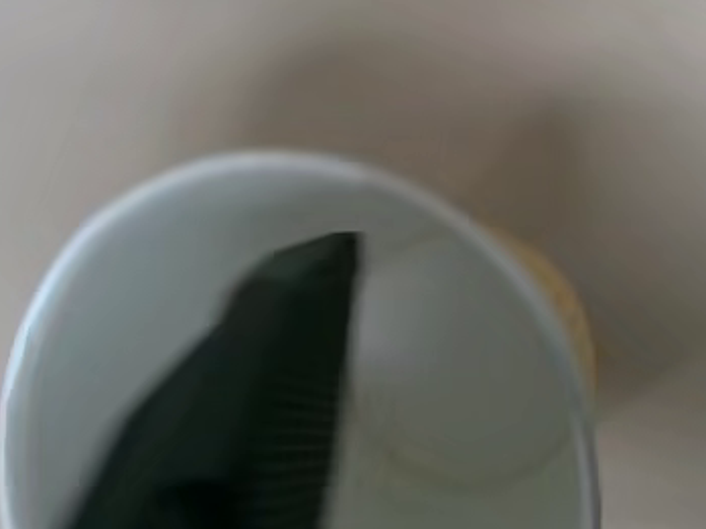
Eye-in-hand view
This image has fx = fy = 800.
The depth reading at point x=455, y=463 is 0.142 m.
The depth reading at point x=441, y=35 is 0.165 m.
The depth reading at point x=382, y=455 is 0.149 m.
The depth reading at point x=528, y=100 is 0.160 m.
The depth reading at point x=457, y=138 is 0.165 m.
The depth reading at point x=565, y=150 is 0.158 m.
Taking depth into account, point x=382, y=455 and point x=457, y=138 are 0.065 m apart.
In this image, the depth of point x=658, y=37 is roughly 0.150 m.
